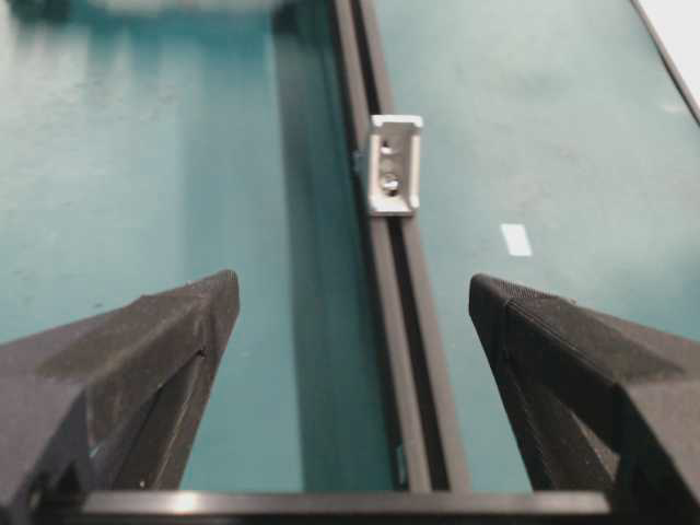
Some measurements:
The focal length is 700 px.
- Give the depth of pixel (83, 302) relative to the camera. (Unit: centimeters)
- approx. 26.8 centimeters
- Depth reading at pixel (291, 487) in centimeters?
- approx. 24.1 centimeters
- Please report the distance between the lens and pixel (280, 416). (Unit: centimeters)
- approx. 25.4 centimeters
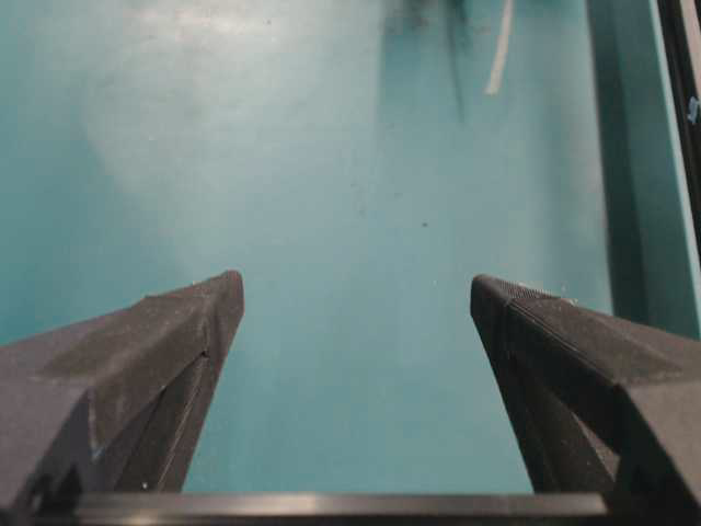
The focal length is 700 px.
- Give the depth of pixel (579, 77) relative to the camera. (Unit: centimeters)
- approx. 32.6 centimeters
- Depth reading at pixel (228, 27) in centimeters?
- approx. 33.3 centimeters
- Please report the distance between the lens and pixel (49, 173). (Unit: centimeters)
- approx. 29.0 centimeters
